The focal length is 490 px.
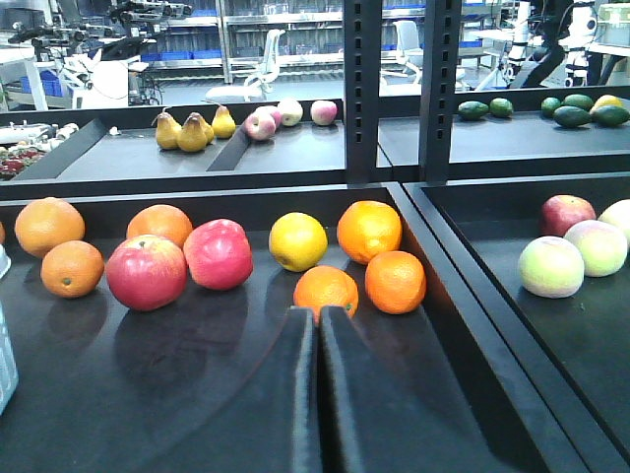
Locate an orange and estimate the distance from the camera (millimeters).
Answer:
[325, 292], 536 millimeters

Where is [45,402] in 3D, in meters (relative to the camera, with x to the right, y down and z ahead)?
(-0.263, 0.176, 0.475)

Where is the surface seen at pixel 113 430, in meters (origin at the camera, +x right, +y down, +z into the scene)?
(-0.184, 0.189, 0.442)

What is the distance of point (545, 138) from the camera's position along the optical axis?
1295mm

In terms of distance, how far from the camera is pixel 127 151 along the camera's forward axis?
4.328 ft

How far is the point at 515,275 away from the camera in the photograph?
667 millimetres

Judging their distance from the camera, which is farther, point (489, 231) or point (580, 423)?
point (489, 231)

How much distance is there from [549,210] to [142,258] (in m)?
0.592

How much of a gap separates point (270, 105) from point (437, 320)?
1.107 meters

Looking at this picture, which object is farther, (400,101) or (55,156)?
(400,101)

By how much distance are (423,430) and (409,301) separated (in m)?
0.504

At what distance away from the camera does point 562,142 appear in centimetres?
126.7

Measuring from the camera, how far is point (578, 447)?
332mm

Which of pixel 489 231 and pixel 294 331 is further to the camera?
pixel 489 231

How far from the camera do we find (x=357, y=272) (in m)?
0.687

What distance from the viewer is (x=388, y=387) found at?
0.268ft

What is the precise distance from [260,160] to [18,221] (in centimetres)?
58.7

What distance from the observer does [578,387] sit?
1.348 feet
